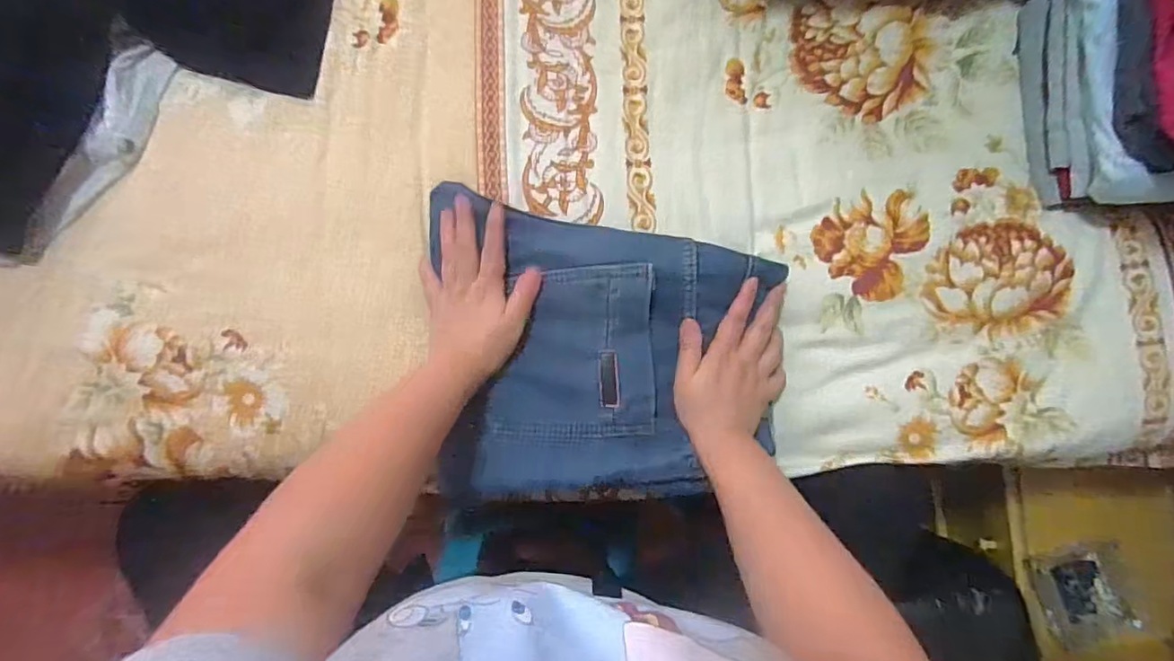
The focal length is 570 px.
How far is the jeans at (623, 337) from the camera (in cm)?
49.4
